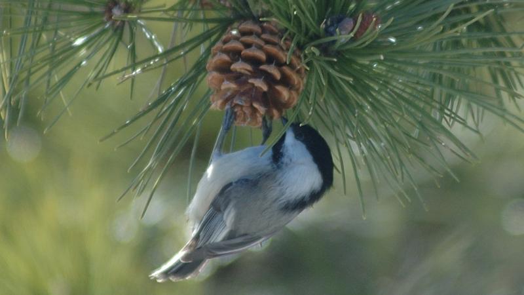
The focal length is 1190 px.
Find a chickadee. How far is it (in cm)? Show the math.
Position in the image: (250, 196)
Edge pixels: (150, 278), (322, 137)
Size in the image = √((322 - 150)² + (278 - 137)²) = 222 px
Physical size ≈ 11.8 cm
Distance = focal length × physical size / size in the image = 1190 × 11.8 / 222 = 63.3 cm
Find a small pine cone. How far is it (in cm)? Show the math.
Position in the image: (255, 73)
Edge pixels: (242, 23), (261, 123)
Size in the image = √((261 - 242)² + (123 - 23)²) = 102 px
Physical size ≈ 4.3 cm
Distance = focal length × physical size / size in the image = 1190 × 4.3 / 102 = 50.2 cm
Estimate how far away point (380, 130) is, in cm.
51.1
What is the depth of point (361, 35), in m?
0.47
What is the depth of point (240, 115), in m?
0.52
